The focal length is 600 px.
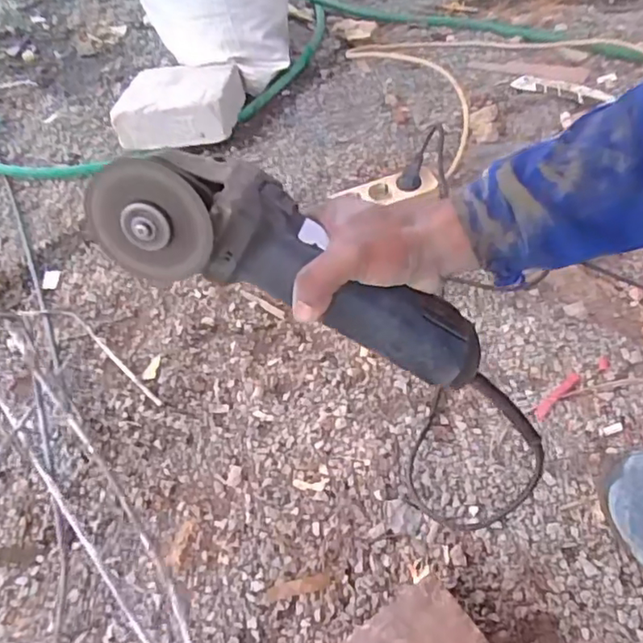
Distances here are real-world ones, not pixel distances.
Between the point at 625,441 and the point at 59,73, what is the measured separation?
4.274 ft

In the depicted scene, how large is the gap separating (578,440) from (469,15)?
3.433 ft

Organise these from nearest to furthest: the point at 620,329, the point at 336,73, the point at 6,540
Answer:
1. the point at 6,540
2. the point at 620,329
3. the point at 336,73

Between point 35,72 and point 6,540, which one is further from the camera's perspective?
point 35,72

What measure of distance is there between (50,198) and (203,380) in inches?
19.55

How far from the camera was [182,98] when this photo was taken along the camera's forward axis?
101.8cm

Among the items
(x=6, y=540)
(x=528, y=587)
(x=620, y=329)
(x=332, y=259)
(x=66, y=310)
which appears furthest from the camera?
(x=66, y=310)

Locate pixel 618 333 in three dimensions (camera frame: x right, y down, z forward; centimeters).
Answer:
(36.1, 1.5, 71.4)

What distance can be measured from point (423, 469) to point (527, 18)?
3.491 feet

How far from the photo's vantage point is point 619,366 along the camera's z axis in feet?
2.224

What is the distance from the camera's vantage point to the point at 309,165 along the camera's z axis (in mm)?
1017

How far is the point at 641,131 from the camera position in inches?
13.06

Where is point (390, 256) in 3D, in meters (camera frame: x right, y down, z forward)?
(0.044, -0.041, 0.380)

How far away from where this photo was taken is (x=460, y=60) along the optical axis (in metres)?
1.205

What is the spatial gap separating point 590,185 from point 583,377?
383 millimetres

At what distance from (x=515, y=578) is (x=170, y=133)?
2.808 ft

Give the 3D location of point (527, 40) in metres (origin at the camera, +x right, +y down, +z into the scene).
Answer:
(0.411, -0.557, 1.198)

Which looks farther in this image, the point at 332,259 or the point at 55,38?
the point at 55,38

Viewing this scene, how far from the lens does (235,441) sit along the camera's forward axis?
2.247ft

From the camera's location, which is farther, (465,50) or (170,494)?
(465,50)

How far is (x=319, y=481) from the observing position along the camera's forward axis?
633 mm

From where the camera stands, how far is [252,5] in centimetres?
109.7

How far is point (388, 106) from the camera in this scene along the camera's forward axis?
3.657 ft
